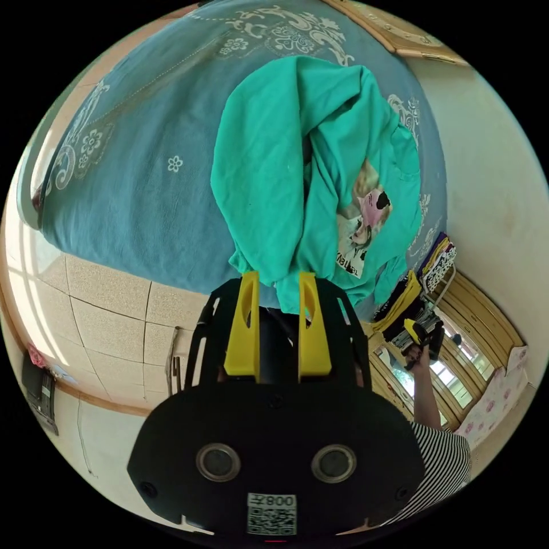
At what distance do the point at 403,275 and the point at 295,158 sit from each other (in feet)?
3.436

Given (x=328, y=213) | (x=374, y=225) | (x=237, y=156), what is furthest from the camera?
(x=374, y=225)

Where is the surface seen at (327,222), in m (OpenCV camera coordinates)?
(0.092, -0.104, 0.273)

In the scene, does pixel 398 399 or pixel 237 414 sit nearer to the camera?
pixel 237 414

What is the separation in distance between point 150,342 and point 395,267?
1834 mm

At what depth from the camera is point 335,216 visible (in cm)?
27.3

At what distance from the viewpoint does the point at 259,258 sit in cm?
28.6

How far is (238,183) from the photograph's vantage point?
0.689 feet

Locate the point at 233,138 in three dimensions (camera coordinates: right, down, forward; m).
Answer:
(-0.061, -0.198, 0.168)

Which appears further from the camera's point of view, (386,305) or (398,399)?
(398,399)

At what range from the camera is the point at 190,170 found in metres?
0.191

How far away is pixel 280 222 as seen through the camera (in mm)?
253

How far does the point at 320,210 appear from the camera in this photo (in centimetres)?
25.6

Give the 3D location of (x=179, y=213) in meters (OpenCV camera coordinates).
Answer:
(-0.158, -0.107, 0.217)

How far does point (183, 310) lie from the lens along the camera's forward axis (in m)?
1.035

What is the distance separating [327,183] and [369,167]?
205mm

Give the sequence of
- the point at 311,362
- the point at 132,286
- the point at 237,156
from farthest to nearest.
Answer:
the point at 132,286 > the point at 237,156 > the point at 311,362

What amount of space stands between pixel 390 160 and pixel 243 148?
444 mm

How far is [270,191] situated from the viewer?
22.4 cm

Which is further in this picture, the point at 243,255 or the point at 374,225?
the point at 374,225

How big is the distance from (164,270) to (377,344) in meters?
2.602

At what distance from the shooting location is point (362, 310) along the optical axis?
0.820m

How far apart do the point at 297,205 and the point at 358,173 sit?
20.7 centimetres
